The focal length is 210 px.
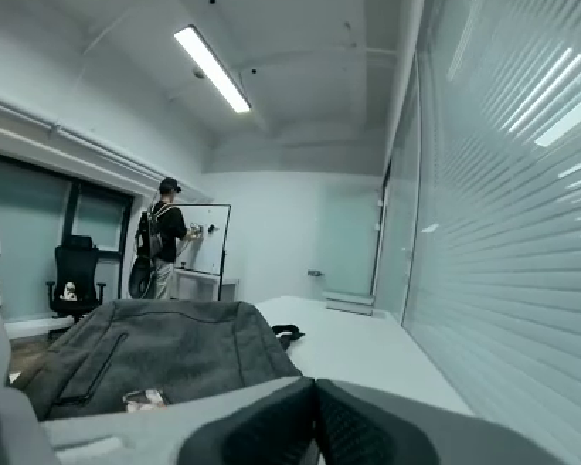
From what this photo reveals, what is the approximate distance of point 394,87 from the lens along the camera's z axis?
2107mm

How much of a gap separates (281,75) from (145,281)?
3.113 meters

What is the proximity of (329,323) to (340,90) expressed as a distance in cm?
328.8

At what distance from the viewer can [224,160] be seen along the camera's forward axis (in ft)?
13.352

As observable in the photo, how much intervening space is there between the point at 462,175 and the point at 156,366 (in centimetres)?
72.2

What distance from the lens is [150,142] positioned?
301.2 cm

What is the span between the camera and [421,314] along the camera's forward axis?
0.571m

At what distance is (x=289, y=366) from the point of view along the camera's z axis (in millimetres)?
228

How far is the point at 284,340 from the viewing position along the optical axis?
1.400ft

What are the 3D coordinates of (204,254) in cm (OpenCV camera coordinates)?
(-117.2, 27.4, 284.8)

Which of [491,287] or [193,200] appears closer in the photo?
[491,287]

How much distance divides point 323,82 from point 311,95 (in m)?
0.328

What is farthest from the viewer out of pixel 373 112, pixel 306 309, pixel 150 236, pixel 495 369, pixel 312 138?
pixel 312 138

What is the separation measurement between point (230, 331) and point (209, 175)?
4249 mm

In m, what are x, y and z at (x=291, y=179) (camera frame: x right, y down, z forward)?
(0.005, -0.869, 3.521)

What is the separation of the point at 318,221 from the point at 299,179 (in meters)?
0.796

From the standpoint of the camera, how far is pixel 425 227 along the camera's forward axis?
694 millimetres

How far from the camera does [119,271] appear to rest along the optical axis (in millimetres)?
3031

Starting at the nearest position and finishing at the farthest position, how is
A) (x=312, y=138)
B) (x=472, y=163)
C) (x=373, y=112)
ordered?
(x=472, y=163), (x=373, y=112), (x=312, y=138)

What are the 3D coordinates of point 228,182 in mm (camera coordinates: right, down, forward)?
(-1121, -928, 3916)

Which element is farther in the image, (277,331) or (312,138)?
(312,138)

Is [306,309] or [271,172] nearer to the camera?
[306,309]

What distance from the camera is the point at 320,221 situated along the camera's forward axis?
3.178 metres
